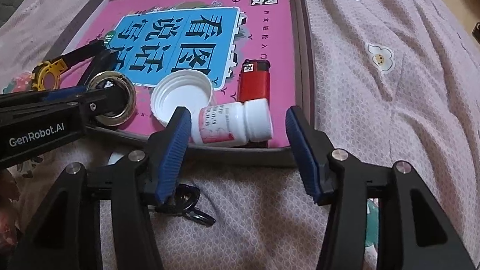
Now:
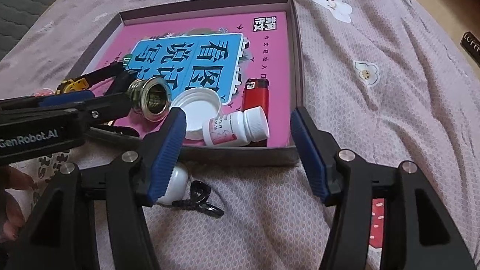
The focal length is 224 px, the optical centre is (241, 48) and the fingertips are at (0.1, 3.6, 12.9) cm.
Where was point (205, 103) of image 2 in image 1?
[194, 88]
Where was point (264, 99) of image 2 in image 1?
[265, 85]
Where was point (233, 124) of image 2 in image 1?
[231, 122]
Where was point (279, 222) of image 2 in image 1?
[281, 233]
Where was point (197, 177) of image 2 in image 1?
[184, 178]
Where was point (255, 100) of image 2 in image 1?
[253, 86]
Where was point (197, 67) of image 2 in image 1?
[186, 45]
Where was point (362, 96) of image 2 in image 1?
[376, 84]
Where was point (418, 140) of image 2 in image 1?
[436, 138]
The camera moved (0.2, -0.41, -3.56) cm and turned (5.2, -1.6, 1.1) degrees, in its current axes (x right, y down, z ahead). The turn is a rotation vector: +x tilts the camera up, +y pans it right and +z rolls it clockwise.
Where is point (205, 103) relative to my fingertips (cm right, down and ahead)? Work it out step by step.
Match in image 1: (194, 88)
Lens distortion: small
Without the rotation = (194, 88) rotated by (-5.2, 1.6, -1.1) degrees = (201, 110)
Disparity in y = 110 - 103 = 7 px, too small to triangulate
Estimated depth ≈ 20.7 cm
Right of the camera ≈ -3.5 cm
Down from the camera ≈ 5.2 cm
Offset = (right, down, depth) - fingertips = (-3.5, 5.2, 20.7) - (0.1, 3.6, 12.9) = (-3.6, 1.6, 7.8) cm
Between the fingers? no
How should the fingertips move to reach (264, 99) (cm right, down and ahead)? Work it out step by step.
Match in image 1: (265, 85)
Lens distortion: small
Without the rotation = (265, 85) rotated by (-5.2, 1.6, -1.1) degrees = (273, 106)
Disparity in x = 273 - 264 = 9 px, too small to triangulate
Estimated depth ≈ 19.7 cm
Right of the camera = (x - centre x) * depth / focal length = (264 - 241) * 19.7 / 224 = 2.0 cm
Down from the camera = (y - centre y) * depth / focal length = (99 - 48) * 19.7 / 224 = 4.5 cm
Offset = (right, down, depth) - fingertips = (2.0, 4.5, 19.7) - (0.1, 3.6, 12.9) = (1.9, 0.9, 6.8) cm
Between the fingers? no
